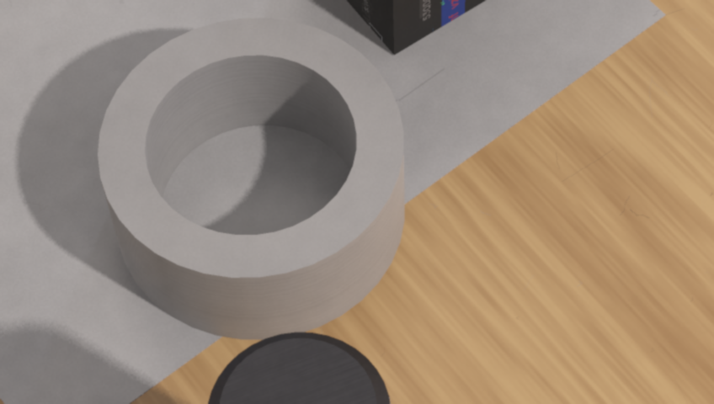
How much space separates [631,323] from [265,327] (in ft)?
0.44

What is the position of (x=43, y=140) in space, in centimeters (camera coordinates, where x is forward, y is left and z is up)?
(76.7, 12.2, 2.4)

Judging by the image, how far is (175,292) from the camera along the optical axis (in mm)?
705

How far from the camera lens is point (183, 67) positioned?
72.4 centimetres

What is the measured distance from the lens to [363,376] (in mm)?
565

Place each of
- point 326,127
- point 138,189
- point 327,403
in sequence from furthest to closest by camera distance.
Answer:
point 326,127
point 138,189
point 327,403

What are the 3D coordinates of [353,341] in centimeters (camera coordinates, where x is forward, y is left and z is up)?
(72.0, 0.1, -5.1)

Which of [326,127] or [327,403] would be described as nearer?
[327,403]

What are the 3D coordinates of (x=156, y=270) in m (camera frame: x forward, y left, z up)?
(0.699, 0.071, -0.024)

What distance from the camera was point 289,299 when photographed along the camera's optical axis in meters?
0.70

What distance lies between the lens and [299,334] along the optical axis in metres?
0.57

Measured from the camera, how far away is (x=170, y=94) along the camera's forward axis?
72.2 cm

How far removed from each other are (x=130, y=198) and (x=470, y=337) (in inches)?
5.24

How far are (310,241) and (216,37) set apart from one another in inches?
3.71

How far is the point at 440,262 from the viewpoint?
28.96 inches

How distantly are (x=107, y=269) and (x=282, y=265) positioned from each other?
0.288 feet

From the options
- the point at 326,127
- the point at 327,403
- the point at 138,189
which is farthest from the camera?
the point at 326,127

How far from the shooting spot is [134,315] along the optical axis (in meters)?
0.73

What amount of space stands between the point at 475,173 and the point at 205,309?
0.397 feet

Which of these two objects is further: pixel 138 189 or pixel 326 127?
pixel 326 127

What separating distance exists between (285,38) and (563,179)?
119 millimetres

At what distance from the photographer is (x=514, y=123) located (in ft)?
2.51
